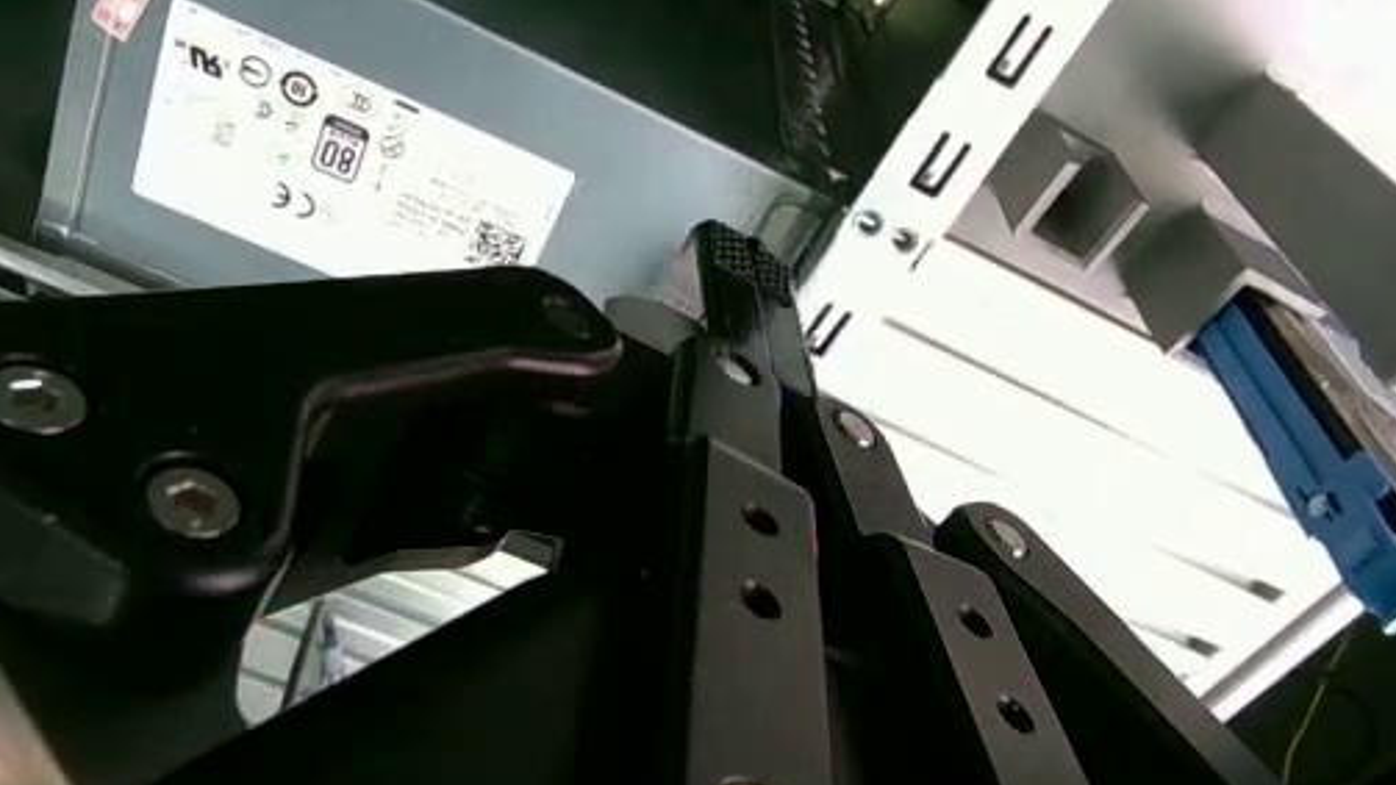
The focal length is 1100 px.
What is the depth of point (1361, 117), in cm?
34.3
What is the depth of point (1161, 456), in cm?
43.1
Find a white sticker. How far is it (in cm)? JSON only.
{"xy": [270, 145], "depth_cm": 20.6}
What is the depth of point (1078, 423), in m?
0.424
